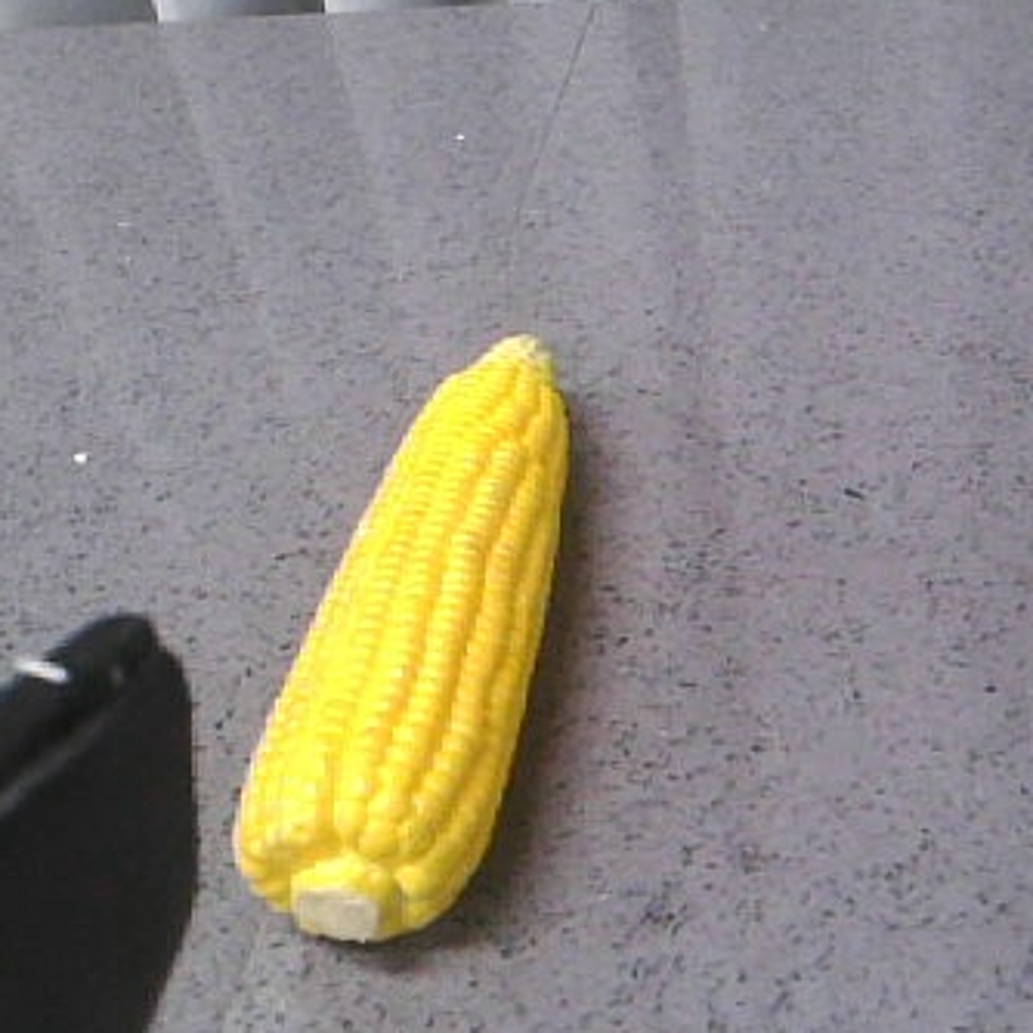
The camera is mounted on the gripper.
Can you estimate how wide the corn cob near x=391, y=734 actually is, in millimeters? Format: JSON
Answer:
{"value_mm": 48}
Depth reading at the corn cob near x=391, y=734, in millimeters? Format: JSON
Answer:
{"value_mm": 302}
